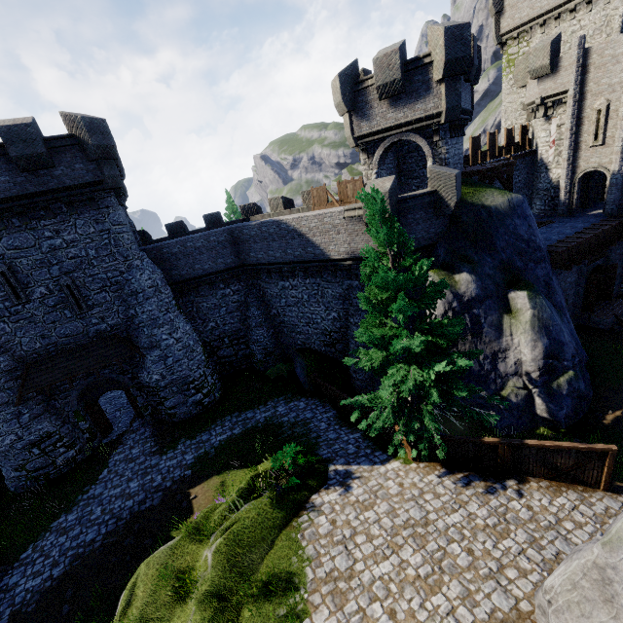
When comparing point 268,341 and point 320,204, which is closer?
point 320,204

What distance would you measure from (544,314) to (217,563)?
16166 millimetres

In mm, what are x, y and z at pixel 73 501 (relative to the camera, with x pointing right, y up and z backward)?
(-12040, -9627, -15758)

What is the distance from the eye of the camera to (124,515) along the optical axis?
47.1 ft

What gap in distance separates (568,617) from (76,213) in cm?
2242

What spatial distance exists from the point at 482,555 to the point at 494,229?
13.9m

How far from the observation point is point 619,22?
20828mm

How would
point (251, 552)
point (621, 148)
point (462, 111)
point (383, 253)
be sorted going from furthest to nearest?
point (621, 148) > point (462, 111) > point (383, 253) > point (251, 552)

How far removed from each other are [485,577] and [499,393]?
333 inches

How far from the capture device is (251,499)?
11047mm

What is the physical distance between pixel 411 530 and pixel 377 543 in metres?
1.14

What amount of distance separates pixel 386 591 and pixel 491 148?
28398 mm

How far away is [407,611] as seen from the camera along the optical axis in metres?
7.54

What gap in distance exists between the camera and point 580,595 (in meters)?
5.85

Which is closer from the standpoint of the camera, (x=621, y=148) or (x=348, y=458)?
(x=348, y=458)

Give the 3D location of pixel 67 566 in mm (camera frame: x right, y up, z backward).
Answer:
(-9914, -10349, -12664)

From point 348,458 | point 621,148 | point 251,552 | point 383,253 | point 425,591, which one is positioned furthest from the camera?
point 621,148

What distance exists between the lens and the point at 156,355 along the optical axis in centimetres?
1880

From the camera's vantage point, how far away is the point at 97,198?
16.3 m

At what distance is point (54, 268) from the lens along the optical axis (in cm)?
1620

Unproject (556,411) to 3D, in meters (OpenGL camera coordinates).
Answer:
(11.15, -4.54, -14.19)

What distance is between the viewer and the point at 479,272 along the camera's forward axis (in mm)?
15000

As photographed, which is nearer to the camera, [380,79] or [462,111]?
[380,79]
